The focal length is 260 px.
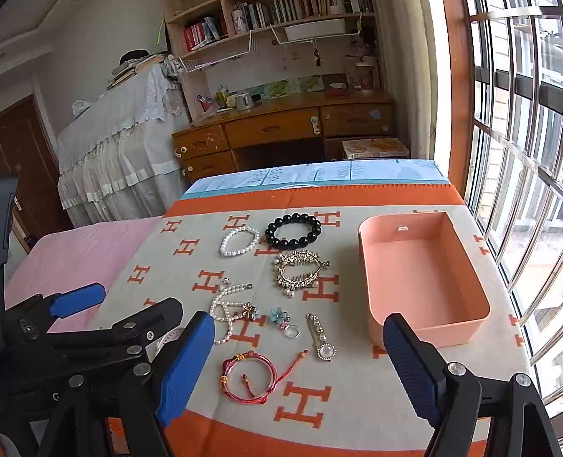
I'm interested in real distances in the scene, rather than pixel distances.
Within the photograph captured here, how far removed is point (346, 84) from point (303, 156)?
58.7 cm

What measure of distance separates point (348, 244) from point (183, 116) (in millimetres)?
1660

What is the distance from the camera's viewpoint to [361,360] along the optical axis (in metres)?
0.229

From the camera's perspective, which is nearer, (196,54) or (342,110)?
(342,110)

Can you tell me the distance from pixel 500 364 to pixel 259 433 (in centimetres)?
26.6

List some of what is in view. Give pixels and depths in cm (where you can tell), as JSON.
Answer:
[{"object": "pink open box", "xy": [425, 278], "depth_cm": 29.2}, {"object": "barred window", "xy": [546, 132]}, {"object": "pearl hair pin", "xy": [321, 337], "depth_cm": 26.2}]

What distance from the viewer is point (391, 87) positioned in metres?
1.043

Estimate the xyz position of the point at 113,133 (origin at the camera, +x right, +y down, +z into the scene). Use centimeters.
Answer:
(-128.7, -74.8, 155.0)

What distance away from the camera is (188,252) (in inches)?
17.71

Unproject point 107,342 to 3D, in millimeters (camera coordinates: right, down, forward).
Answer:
(-85, 52, 92)

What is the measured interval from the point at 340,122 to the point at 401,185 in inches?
29.36

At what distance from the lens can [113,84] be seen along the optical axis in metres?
1.493

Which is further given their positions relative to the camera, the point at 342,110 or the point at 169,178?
the point at 169,178

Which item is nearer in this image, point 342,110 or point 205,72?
point 342,110

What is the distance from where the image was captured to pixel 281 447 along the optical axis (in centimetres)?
17.3

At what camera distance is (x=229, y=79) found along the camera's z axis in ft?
4.984

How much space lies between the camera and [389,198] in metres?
0.448

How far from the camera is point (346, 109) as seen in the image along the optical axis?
1.057 meters
